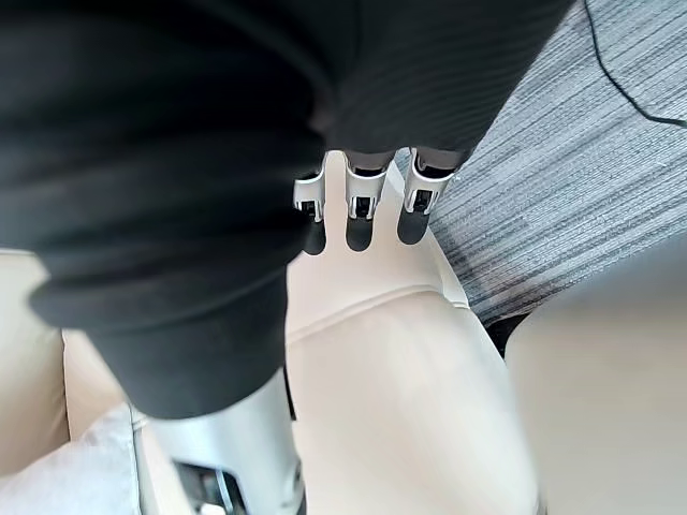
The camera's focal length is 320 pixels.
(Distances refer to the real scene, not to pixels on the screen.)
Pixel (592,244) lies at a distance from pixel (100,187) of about 78 centimeters.
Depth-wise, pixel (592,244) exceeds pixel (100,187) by 58 centimeters.
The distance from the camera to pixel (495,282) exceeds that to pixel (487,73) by 63 centimeters.
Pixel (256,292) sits 6 centimeters from the camera.
